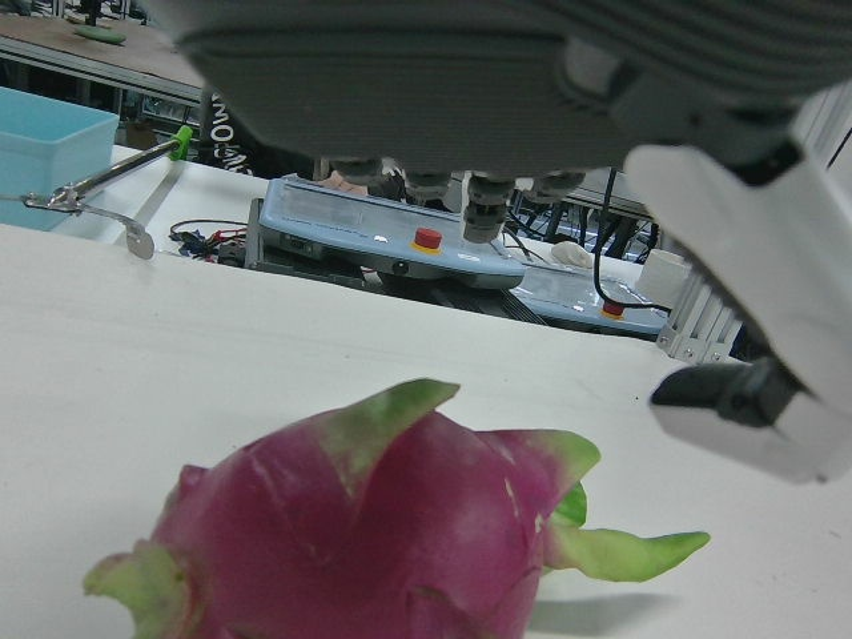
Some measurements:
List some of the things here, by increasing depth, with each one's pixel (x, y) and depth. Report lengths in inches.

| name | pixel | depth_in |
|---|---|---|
| pink dragon fruit | [382, 515] | 6.1 |
| metal rod | [69, 195] | 21.8 |
| light blue plastic bin | [47, 144] | 24.6 |
| green clamp | [184, 135] | 43.6 |

